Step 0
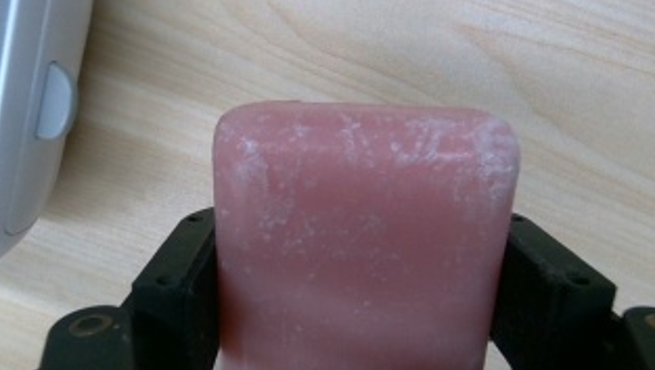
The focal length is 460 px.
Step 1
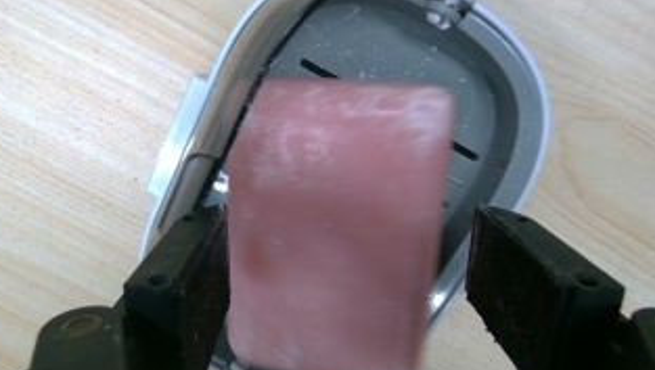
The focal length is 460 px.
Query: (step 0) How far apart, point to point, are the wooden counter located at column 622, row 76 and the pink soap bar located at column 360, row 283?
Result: 13.4 centimetres.
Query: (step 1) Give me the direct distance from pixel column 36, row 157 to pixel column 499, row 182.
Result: 17.4 centimetres.
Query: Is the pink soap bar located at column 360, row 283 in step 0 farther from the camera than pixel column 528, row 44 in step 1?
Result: No.
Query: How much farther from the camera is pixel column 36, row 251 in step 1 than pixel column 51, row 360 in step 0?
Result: 12.8 centimetres.
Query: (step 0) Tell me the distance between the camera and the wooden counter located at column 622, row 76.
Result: 15.2 centimetres.
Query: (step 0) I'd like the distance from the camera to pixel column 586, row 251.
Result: 16.1 centimetres.
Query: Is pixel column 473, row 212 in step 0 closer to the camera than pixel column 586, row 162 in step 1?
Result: Yes.
